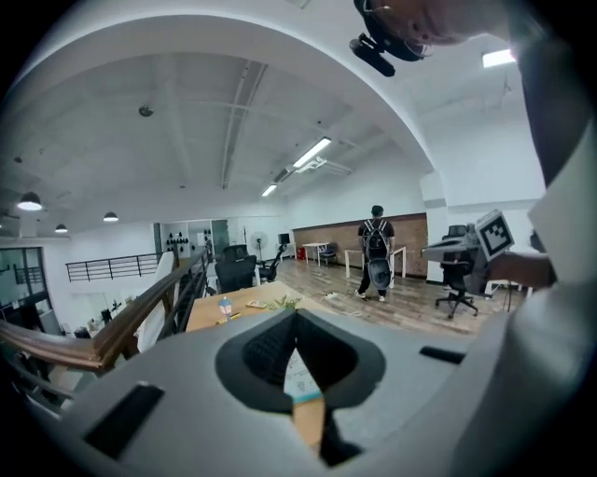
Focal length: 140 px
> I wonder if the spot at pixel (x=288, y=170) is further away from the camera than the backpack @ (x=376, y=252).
Yes
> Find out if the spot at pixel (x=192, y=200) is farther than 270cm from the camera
Yes
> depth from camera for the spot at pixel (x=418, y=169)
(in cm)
224.1cm
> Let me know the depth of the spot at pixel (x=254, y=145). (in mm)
2937mm
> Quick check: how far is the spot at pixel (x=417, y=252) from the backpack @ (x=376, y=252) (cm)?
155.8cm
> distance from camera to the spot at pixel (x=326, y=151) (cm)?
324.8cm
